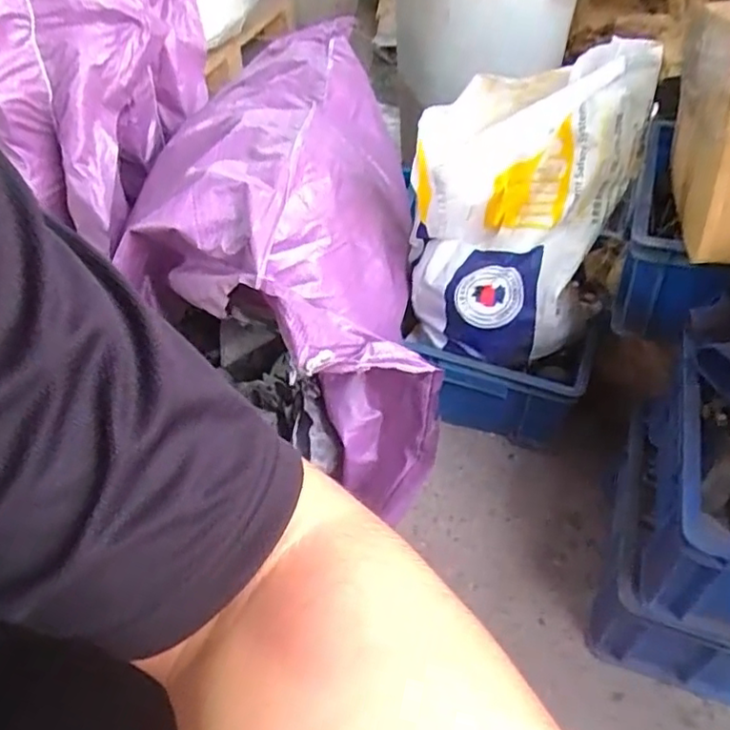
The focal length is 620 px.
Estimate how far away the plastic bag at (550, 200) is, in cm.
77.6
